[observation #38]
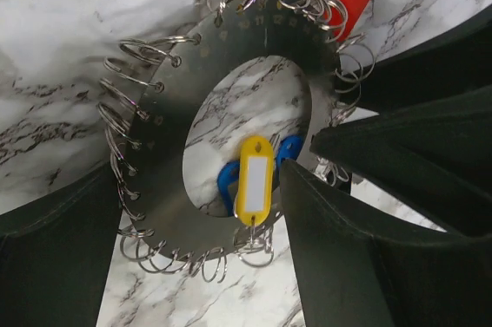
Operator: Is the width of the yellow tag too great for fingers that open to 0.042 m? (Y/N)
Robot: N.
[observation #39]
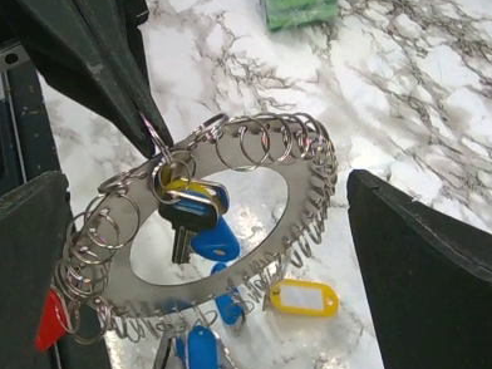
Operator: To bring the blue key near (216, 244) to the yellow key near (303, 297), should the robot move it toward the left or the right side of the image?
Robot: Right.
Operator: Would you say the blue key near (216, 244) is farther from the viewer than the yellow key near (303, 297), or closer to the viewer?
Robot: Closer.
